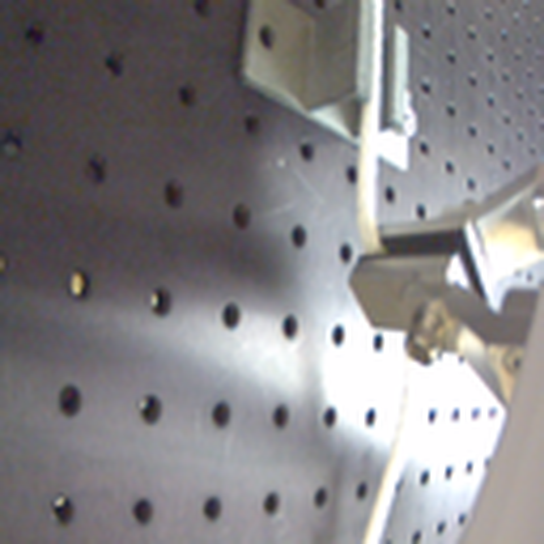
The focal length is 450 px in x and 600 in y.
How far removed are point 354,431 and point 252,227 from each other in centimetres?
7.9

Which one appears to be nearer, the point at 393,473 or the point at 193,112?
the point at 193,112

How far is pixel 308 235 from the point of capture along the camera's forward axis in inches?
6.46

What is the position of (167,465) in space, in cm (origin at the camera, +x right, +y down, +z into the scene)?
(-3.3, 4.4, 13.1)

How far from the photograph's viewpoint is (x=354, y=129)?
0.571 ft

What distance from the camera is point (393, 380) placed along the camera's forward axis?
7.66 inches

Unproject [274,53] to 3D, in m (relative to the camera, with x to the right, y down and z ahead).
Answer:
(-0.001, -0.059, 0.150)

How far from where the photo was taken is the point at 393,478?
0.573 ft

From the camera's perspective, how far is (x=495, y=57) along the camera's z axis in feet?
0.864

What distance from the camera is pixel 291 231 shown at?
16.0cm

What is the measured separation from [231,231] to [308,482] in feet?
0.256

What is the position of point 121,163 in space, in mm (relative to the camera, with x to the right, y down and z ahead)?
(-45, -24, 123)

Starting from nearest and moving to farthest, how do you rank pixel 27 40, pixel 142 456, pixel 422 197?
pixel 27 40
pixel 142 456
pixel 422 197

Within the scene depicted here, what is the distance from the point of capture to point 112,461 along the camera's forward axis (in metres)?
0.120

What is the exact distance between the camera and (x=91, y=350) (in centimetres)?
11.8

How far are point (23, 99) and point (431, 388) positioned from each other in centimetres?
20.0

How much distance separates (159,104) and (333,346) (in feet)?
0.307

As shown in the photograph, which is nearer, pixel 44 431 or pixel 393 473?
pixel 44 431

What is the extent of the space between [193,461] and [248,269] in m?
0.051

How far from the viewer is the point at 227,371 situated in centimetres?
14.4

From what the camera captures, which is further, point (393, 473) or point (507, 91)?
point (507, 91)

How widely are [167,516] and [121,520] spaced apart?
0.051 feet

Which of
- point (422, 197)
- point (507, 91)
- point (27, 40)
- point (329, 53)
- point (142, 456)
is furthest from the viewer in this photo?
point (507, 91)
